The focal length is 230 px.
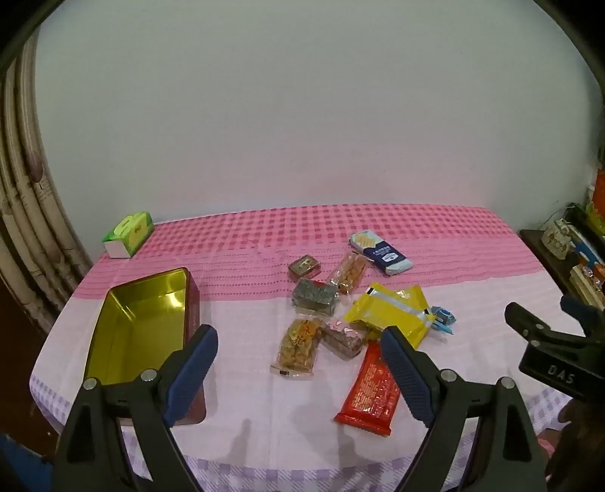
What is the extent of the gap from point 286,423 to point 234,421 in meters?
0.059

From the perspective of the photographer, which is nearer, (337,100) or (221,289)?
(221,289)

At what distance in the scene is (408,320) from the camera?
0.235m

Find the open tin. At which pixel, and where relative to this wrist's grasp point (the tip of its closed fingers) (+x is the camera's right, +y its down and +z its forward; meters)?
(140, 326), offset (-0.265, 0.074, 0.186)

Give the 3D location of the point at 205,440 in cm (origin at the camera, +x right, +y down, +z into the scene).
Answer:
(-10.2, 19.8, 18.6)

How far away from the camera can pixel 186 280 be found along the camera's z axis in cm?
32.0

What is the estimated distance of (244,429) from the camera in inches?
7.85

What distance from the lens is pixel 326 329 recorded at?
26.4 centimetres

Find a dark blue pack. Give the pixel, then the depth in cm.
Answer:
(380, 252), 38.5 cm

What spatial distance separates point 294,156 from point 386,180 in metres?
0.230

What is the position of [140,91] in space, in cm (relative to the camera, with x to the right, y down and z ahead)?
(-38.7, -41.7, 35.5)

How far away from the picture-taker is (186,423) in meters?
0.194

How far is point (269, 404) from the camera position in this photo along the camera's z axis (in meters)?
0.223

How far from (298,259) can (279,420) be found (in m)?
0.245

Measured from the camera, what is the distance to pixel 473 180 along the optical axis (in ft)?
1.604

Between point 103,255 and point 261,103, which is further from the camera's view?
point 103,255

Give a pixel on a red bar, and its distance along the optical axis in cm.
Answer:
[373, 388], 21.5 cm

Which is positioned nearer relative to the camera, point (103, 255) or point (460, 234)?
point (460, 234)

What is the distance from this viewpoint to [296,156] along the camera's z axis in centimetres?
49.1

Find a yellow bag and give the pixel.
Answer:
(390, 310)

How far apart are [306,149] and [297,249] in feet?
0.770
